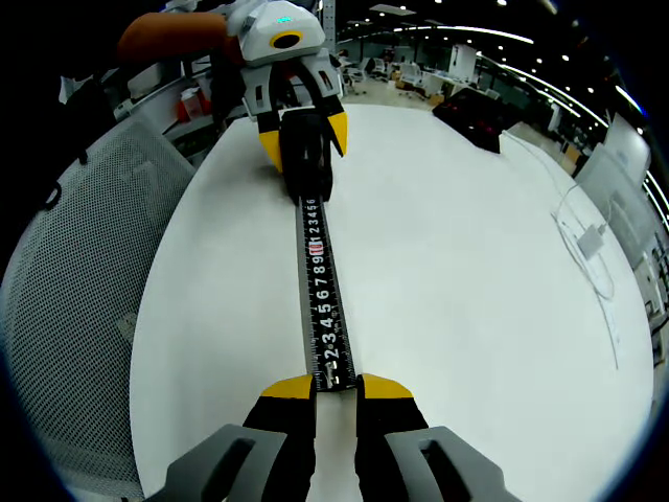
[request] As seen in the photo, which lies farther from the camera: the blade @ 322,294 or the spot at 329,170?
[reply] the spot at 329,170
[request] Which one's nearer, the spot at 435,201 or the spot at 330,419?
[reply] the spot at 330,419
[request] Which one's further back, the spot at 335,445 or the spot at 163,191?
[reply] the spot at 163,191
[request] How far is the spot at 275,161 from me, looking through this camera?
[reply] 221 millimeters
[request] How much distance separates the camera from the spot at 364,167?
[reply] 253 millimeters
